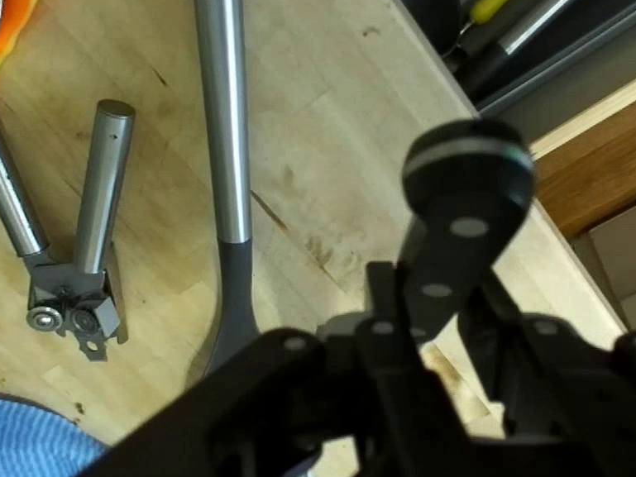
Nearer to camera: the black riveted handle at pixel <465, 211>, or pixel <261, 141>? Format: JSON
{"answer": "black riveted handle at pixel <465, 211>"}
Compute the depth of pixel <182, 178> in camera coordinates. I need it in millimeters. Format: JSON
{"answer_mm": 341}
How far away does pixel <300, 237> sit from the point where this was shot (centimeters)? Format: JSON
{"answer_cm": 34.6}
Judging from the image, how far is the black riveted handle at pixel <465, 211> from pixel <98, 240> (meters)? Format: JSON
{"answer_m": 0.263}
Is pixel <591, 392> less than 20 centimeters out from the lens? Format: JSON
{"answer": true}
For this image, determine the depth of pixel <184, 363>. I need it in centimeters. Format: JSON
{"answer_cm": 41.1}
